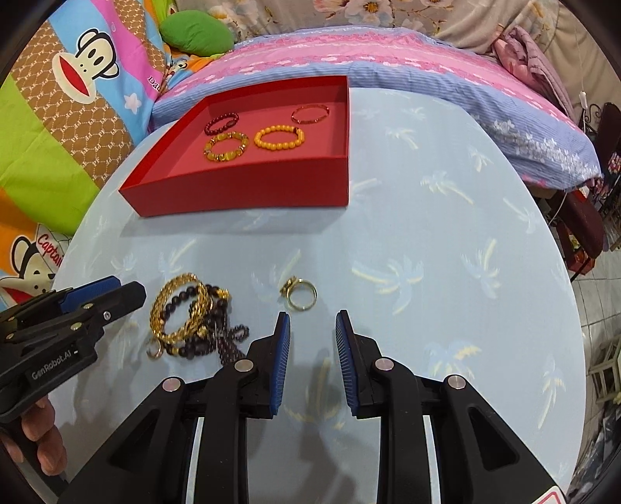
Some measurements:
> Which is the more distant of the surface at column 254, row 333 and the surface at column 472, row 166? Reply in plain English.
The surface at column 472, row 166 is farther.
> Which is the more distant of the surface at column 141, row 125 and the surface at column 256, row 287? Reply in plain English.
The surface at column 141, row 125 is farther.
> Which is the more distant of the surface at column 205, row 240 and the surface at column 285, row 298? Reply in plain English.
The surface at column 205, row 240 is farther.
